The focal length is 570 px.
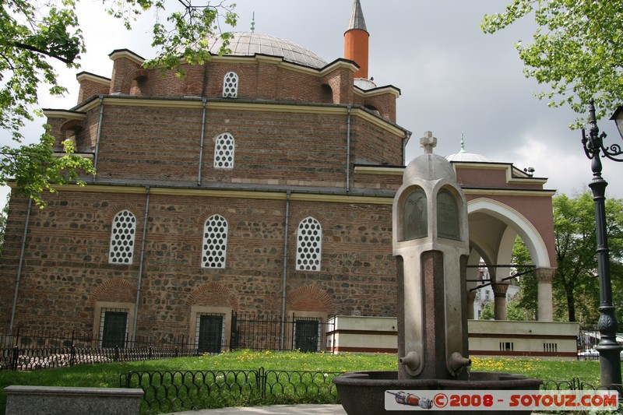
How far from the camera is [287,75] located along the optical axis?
21281 millimetres

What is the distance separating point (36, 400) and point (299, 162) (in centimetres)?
1463

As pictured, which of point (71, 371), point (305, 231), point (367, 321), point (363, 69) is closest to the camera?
point (71, 371)

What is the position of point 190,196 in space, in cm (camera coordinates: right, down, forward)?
(-391, -35, 1833)

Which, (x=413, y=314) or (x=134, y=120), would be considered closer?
(x=413, y=314)

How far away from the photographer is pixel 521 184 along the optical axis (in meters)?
19.8

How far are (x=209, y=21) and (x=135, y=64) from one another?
463 inches

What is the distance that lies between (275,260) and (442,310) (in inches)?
471

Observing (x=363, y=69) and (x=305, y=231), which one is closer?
(x=305, y=231)

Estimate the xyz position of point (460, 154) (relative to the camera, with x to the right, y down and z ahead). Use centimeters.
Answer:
(664, -236, 2527)

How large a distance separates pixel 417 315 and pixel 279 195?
1226cm

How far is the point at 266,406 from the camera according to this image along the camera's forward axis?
7.16 metres

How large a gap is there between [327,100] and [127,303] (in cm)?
1034

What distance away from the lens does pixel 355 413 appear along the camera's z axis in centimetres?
527

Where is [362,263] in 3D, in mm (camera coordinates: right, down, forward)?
(1601, 1760, 17812)

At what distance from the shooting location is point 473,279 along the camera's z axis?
74.2 ft

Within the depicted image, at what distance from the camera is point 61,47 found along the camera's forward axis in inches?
434

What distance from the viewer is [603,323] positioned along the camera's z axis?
24.6ft

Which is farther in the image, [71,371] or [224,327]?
[224,327]

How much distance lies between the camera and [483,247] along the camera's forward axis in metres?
23.5

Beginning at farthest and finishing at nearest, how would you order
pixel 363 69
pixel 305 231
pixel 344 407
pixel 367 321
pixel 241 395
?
pixel 363 69 → pixel 305 231 → pixel 367 321 → pixel 241 395 → pixel 344 407

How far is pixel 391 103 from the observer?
900 inches

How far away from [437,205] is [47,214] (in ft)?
50.1
